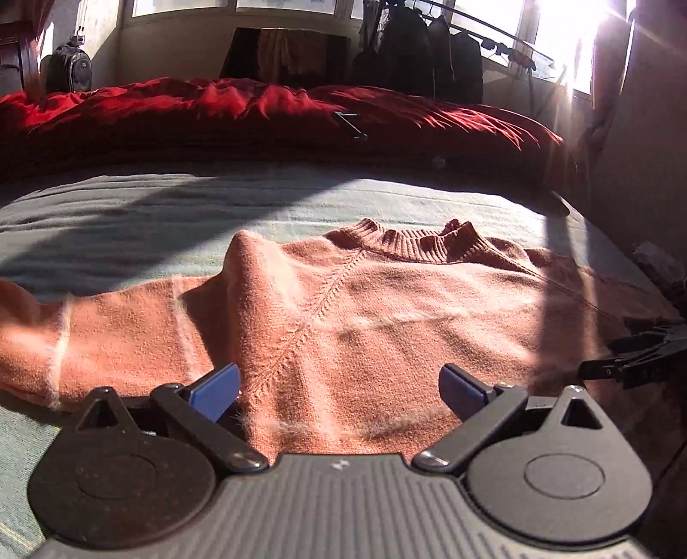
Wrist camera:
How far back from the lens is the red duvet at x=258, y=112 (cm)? 56.5 cm
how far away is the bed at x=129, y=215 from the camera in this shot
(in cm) 35.8 cm
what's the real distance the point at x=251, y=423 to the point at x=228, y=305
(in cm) 10.5 cm
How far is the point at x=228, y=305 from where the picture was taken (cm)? 24.3 cm
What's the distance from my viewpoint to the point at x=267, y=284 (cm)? 24.8 cm
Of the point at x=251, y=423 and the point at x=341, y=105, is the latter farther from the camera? yes
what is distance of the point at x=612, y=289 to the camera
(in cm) 39.3 cm
